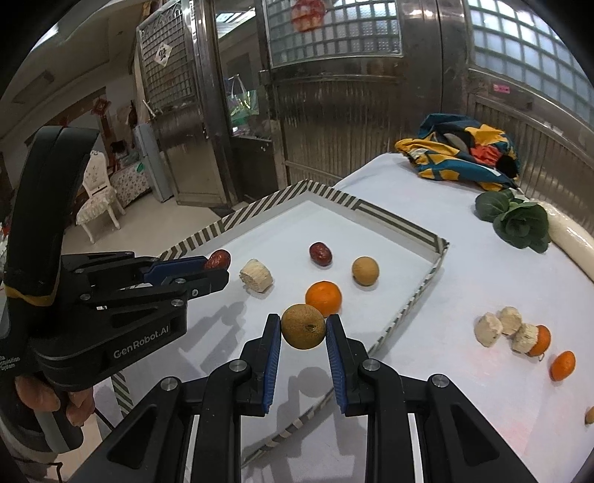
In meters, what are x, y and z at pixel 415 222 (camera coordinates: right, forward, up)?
(0.165, 0.294, 0.059)

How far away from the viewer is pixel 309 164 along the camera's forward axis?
3.234 ft

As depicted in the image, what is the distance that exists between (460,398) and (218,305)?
0.697 ft

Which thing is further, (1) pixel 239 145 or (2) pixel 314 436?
(1) pixel 239 145

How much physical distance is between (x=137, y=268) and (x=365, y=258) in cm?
19.8

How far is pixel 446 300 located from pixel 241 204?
1967mm

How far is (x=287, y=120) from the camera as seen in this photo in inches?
35.90

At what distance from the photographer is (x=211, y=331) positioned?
197 mm

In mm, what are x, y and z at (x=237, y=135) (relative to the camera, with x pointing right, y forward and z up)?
(-485, 1554, 1016)

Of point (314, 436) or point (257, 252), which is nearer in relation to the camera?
point (314, 436)

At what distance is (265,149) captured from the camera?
1.34 meters

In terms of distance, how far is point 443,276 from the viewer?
219mm

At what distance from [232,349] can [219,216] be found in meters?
1.87

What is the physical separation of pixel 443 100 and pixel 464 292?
556mm

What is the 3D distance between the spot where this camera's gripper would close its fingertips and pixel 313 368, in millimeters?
60

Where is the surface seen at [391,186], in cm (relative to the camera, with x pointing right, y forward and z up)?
(16.8, 37.7, 14.2)

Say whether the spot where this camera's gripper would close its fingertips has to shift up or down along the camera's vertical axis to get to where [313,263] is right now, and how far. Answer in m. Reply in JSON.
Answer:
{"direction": "up", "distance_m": 0.037}

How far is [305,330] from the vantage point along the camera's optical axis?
112 mm

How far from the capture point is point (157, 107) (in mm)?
1401

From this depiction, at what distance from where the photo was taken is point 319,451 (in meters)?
0.12

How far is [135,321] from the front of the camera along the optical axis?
8.1cm

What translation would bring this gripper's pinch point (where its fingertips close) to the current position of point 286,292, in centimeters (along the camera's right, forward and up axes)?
(-1.4, 9.4, 0.9)

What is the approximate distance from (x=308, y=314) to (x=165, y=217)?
2396 mm

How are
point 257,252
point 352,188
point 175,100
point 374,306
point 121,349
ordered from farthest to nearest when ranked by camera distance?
point 175,100 → point 352,188 → point 257,252 → point 374,306 → point 121,349

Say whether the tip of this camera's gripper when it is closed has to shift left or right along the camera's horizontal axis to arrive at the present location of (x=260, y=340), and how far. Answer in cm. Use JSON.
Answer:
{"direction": "left", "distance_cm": 1.8}

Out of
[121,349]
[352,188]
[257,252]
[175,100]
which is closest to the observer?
[121,349]

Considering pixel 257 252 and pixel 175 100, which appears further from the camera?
pixel 175 100
